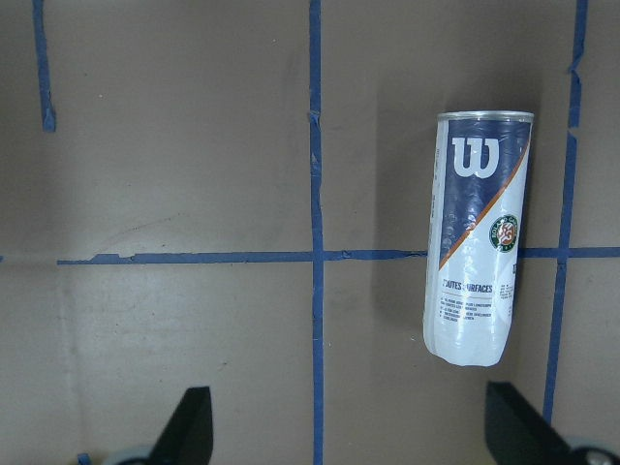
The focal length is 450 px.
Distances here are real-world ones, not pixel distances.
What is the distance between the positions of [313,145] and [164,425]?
321mm

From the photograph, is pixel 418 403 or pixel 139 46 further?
pixel 418 403

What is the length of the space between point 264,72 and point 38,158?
8.74 inches

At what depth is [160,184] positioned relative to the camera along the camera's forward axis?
16.33 inches

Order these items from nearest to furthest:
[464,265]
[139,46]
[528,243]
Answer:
[464,265] < [139,46] < [528,243]

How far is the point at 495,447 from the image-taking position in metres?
0.14

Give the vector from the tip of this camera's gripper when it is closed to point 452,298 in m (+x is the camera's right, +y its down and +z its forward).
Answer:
(0.104, -0.002, 0.215)

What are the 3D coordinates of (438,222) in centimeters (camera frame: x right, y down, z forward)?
(10.4, -0.6, 37.9)

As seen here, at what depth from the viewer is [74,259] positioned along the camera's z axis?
1.396 feet

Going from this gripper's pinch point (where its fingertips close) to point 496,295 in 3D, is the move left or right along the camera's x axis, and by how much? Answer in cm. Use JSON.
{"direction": "right", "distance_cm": 13.7}

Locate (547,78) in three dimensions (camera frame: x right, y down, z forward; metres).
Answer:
(0.210, -0.136, 0.404)

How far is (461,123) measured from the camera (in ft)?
1.16

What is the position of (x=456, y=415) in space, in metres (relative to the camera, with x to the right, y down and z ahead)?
(0.145, 0.192, 0.462)

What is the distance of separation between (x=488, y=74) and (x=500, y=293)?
0.20m

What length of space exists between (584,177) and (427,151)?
0.497 feet

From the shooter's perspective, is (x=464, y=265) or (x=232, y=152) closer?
(x=464, y=265)

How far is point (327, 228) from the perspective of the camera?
1.393 ft

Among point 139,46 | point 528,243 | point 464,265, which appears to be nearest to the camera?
point 464,265

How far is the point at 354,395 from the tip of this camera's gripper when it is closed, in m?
0.32

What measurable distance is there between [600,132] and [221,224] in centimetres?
36.3

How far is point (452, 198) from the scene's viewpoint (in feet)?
1.20

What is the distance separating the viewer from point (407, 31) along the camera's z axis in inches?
15.55

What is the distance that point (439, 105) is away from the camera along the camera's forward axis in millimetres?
408

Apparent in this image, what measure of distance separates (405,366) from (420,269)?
10.1 centimetres

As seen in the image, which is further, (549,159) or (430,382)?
(430,382)

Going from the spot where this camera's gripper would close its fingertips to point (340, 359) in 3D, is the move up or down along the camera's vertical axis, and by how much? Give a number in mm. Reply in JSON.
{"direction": "down", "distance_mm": 71}

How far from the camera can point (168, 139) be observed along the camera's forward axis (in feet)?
1.34
